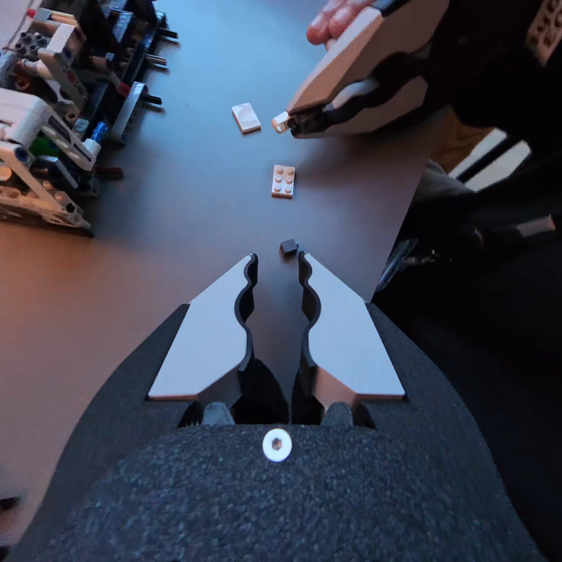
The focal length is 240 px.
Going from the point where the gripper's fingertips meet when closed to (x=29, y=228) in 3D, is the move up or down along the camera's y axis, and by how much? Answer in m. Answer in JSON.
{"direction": "up", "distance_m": 0.020}

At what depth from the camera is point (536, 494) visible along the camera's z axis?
12.1 centimetres

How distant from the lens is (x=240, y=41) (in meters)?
0.212

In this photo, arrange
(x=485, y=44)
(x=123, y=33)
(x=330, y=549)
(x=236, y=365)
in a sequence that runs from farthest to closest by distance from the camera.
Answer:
(x=123, y=33)
(x=485, y=44)
(x=236, y=365)
(x=330, y=549)

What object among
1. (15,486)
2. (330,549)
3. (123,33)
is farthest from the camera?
(123,33)

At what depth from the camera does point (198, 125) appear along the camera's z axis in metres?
0.187

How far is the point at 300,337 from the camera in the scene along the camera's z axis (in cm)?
15.4

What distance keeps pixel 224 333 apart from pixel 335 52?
168mm

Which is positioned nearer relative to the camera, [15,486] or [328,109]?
[15,486]

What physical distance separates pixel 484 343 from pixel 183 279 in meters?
0.204

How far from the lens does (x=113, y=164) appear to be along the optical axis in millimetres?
172

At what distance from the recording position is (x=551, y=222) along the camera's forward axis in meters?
0.174

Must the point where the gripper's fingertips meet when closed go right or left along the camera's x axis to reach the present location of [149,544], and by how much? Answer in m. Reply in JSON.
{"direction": "left", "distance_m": 0.021}

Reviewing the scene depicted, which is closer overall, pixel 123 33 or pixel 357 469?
pixel 357 469

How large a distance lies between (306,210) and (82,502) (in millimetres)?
173

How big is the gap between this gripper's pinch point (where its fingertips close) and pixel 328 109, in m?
0.123

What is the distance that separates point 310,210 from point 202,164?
3.50 inches

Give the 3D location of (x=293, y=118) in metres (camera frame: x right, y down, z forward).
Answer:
(0.008, -0.109, 0.157)

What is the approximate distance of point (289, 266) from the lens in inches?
6.51

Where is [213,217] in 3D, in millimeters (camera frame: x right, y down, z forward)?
(-49, -45, 169)

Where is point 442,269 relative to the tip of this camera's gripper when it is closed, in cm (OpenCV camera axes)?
(13.4, 0.5, 4.3)

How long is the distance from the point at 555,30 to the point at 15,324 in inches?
14.09

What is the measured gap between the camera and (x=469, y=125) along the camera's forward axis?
0.261m

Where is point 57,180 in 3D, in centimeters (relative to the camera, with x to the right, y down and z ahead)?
(-10.8, -4.8, 11.4)

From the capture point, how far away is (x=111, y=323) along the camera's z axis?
146 millimetres

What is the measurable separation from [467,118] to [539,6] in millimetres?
116

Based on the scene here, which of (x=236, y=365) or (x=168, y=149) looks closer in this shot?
(x=236, y=365)
